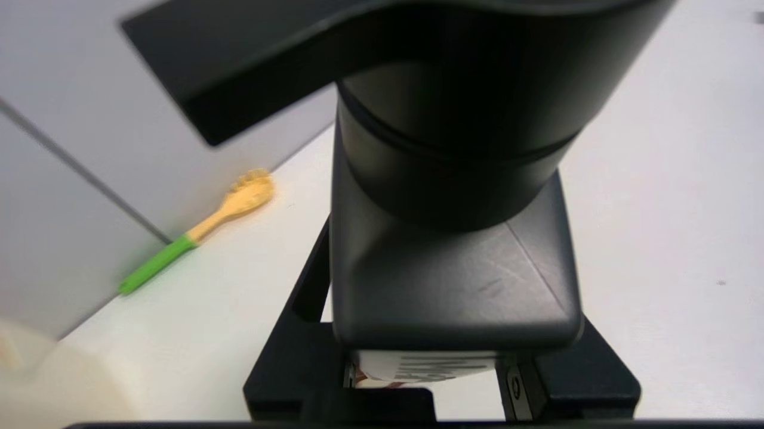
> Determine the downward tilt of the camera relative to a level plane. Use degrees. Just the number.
53
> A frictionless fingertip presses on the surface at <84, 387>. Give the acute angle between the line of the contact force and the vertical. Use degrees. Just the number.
88
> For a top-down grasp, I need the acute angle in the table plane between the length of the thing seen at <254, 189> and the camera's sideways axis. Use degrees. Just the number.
47
